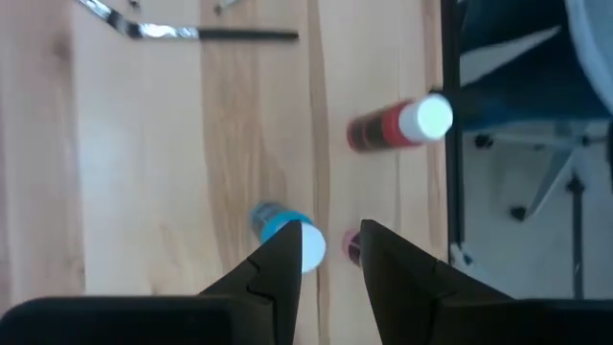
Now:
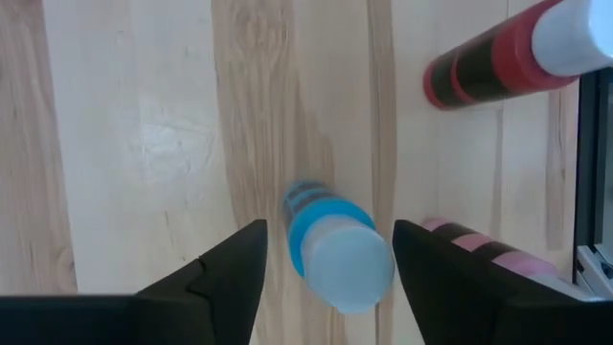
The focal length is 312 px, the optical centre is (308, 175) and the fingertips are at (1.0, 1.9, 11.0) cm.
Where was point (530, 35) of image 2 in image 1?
[397, 119]
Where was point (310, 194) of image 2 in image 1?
[273, 209]
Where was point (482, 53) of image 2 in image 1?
[377, 123]
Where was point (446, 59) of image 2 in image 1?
[360, 121]
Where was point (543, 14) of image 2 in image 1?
[403, 109]
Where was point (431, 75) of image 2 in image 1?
[351, 130]
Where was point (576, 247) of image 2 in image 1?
[449, 245]
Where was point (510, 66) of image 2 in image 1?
[390, 134]
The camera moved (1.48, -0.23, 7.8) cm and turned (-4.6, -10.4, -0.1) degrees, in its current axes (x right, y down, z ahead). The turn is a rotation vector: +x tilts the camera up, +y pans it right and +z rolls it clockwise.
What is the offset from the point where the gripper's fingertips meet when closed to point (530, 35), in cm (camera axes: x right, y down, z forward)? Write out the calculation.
Same point in image 1: (397, 119)
Lens distortion: small
Without the rotation = (397, 119) rotated by (4.6, 10.4, 0.1) degrees = (465, 88)
Disparity in x = 465 - 530 = -65 px
Pixels from centre = 465 - 308 = 157 px
Depth = (focal length * move right - pixels from centre * move ahead) / disparity = (312 * 1.48 - 157 * 7.8) / (-65) = (461.76 - 1224.6) / (-65) = -762.84 / (-65) = 11.7 cm
Right of the camera ~ 8.5 cm
Down from the camera ~ -5.3 cm
Offset = (right, down, depth) - fingertips = (8.5, -5.3, 11.7) - (1.0, 1.9, 11.0) = (7.5, -7.2, 0.7) cm
If I closed now, would that point be between the fingertips? no
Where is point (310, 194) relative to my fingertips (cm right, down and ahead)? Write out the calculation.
Same point in image 1: (273, 209)
Lens distortion: small
Without the rotation = (273, 209) rotated by (4.6, 10.4, 0.1) degrees = (330, 184)
Disparity in x = 330 - 310 = 20 px
Pixels from centre = 330 - 308 = 22 px
Depth = (focal length * move right - pixels from centre * move ahead) / disparity = (312 * 1.48 - 22 * 7.8) / 20 = (461.76 - 171.6) / 20 = 290.16 / 20 = 14.5 cm
Right of the camera = (x - centre x) * depth / focal length = (310 - 308) * 14.5 / 312 = 0.1 cm
Down from the camera = (y - centre y) * depth / focal length = (194 - 175) * 14.5 / 312 = 0.9 cm
Offset = (right, down, depth) - fingertips = (0.1, 0.9, 14.5) - (1.0, 1.9, 11.0) = (-0.9, -1.0, 3.5) cm
If I closed now, would that point be between the fingertips? no
